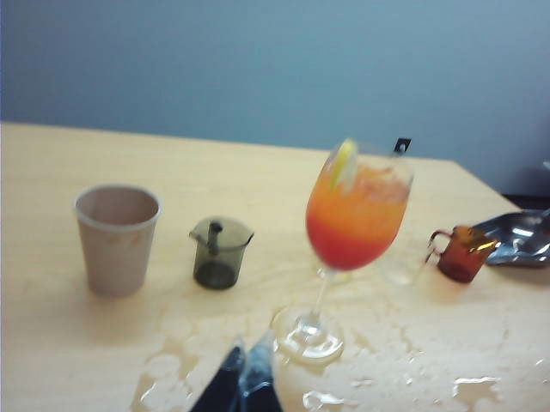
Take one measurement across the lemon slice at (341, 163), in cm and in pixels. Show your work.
Actual size ~ 1.7 cm
Endpoints: (332, 162), (355, 165)
Apparent size = sqrt((355 - 332)**2 + (165 - 162)**2) = 23 px
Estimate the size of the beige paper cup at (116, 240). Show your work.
Actual size ~ 10.7 cm
Endpoints: (116, 184), (116, 295)
Apparent size = 295 - 184 = 111 px
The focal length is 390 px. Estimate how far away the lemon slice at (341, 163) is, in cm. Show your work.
Distance = focal length * actual size / apparent size = 390 * 1.7 / 23 = 28.8 cm
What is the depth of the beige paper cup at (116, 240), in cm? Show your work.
Distance = focal length * actual size / apparent size = 390 * 10.7 / 111 = 37.6 cm
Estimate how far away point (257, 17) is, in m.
1.658
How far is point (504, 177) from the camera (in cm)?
274.3
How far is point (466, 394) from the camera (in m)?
0.378
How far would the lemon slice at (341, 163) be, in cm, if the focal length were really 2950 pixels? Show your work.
Distance = focal length * actual size / apparent size = 2950 * 1.7 / 23 = 218.0 cm
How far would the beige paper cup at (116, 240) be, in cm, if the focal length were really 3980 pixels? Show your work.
Distance = focal length * actual size / apparent size = 3980 * 10.7 / 111 = 383.7 cm
